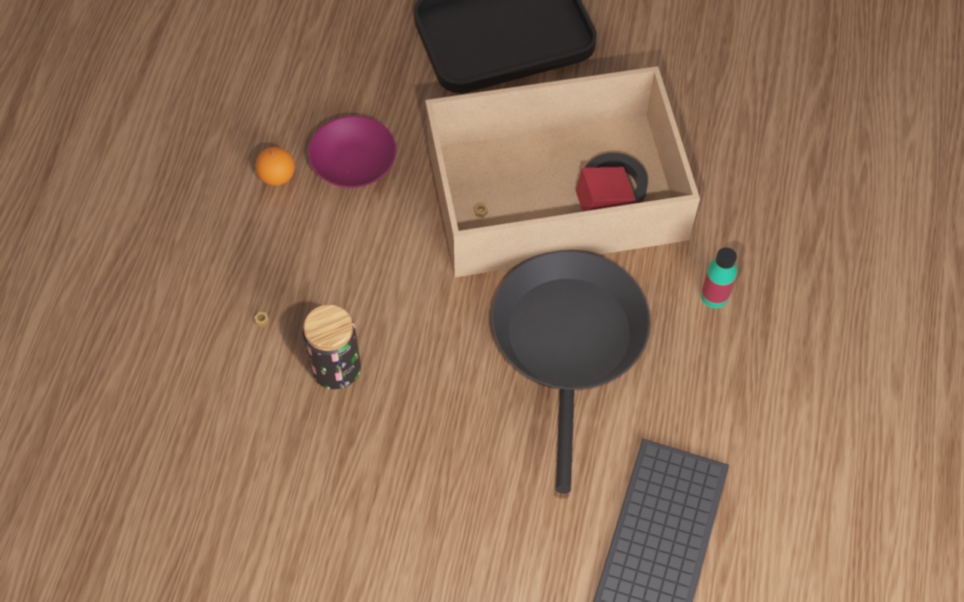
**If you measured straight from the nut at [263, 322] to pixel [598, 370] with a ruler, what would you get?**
0.52 metres

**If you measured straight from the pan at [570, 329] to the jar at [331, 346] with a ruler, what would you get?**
0.39 metres

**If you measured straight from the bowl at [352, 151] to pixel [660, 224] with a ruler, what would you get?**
0.53 metres

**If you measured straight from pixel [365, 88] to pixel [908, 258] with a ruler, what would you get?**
0.94 metres

